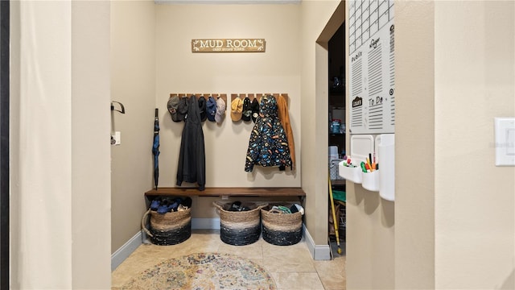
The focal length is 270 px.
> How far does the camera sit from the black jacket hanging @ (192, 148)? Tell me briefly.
The depth of the black jacket hanging @ (192, 148) is 113.8 in.
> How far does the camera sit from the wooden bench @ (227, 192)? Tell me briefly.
The depth of the wooden bench @ (227, 192) is 111.1 in.
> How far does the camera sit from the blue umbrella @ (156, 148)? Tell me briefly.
The depth of the blue umbrella @ (156, 148) is 114.8 in.
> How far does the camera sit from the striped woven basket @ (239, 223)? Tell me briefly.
The depth of the striped woven basket @ (239, 223) is 102.5 in.
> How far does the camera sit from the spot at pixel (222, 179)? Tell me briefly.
The depth of the spot at pixel (222, 179) is 118.9 in.
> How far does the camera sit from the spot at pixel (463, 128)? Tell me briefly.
The depth of the spot at pixel (463, 128) is 38.7 in.
